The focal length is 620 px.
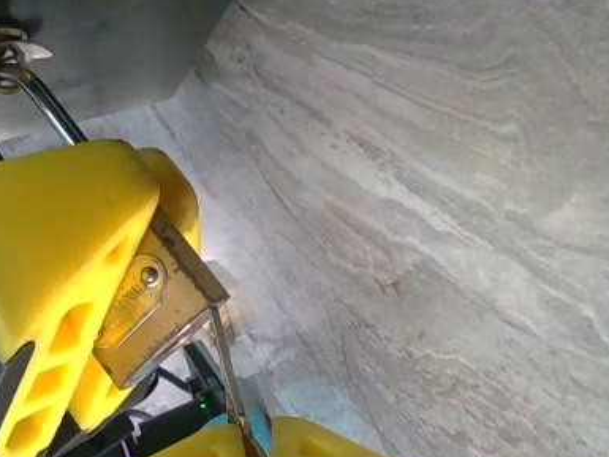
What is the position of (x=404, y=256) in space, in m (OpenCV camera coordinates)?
(0.021, 0.006, 0.135)

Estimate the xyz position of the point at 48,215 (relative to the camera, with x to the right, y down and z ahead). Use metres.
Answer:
(-0.040, -0.002, 0.092)

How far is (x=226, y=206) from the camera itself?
0.263 m

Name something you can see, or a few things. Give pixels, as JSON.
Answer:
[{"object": "key", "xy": [231, 380]}]

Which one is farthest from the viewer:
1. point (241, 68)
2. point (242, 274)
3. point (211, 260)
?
point (211, 260)

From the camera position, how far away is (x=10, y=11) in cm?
11.3

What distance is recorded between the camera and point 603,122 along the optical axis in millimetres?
77

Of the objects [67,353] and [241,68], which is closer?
[67,353]

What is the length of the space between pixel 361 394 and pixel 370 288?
4.8 centimetres

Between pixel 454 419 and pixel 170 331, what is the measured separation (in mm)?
69

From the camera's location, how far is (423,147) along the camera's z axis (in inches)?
4.47

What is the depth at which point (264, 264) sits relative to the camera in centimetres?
24.0

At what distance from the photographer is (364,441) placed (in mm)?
201

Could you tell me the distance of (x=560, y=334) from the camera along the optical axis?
0.097 m

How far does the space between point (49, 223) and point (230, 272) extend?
0.691ft

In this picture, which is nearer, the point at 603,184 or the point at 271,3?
the point at 603,184

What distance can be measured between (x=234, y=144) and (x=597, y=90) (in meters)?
0.158

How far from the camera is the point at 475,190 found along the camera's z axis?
0.104 m
